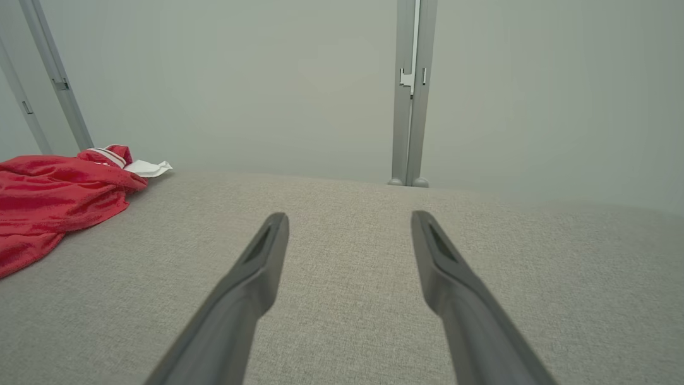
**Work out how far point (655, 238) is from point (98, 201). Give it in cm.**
65.4 centimeters

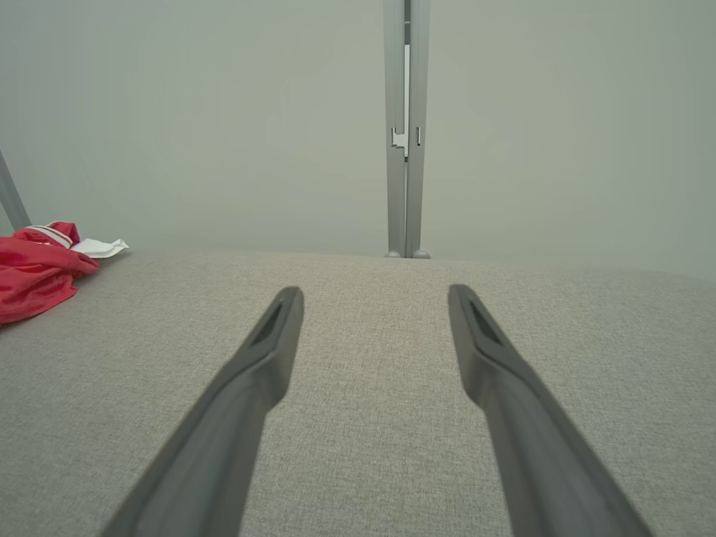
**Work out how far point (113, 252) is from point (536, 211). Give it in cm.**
68.8 centimeters

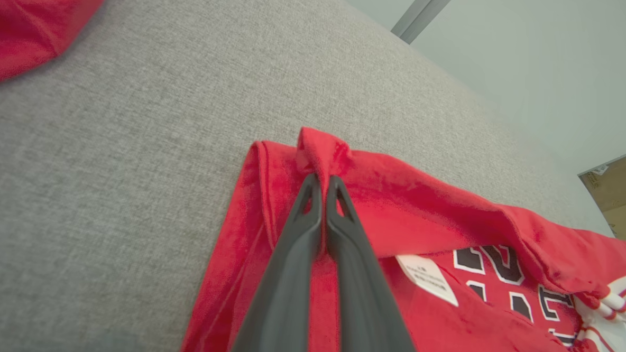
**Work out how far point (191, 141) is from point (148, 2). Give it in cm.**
8.8 centimeters

